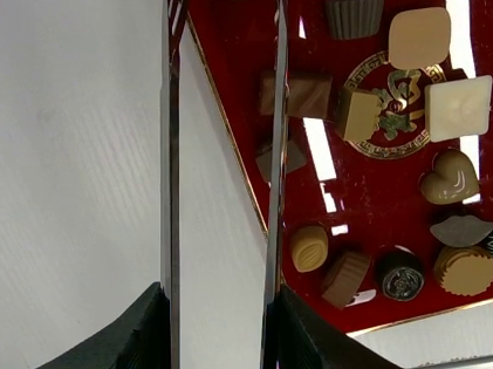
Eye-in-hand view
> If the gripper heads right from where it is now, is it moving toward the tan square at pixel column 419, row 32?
yes
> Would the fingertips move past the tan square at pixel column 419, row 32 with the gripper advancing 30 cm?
yes
